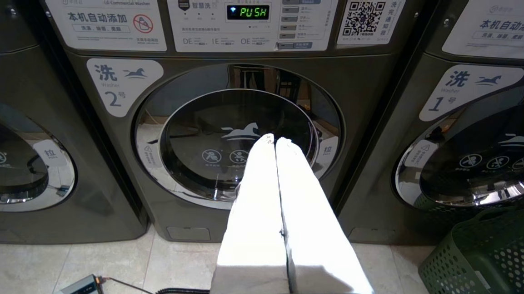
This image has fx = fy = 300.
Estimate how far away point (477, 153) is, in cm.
79.4
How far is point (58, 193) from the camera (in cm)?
91.4
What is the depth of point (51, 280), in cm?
113.4
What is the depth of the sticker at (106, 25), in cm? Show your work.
True size ≈ 18.2 cm
Endpoints: (57, 25), (162, 25)
Apparent size = 162 - 57 = 105 px
Depth = focal length · true size / apparent size = 300 · 18.2 / 105 = 52.0 cm
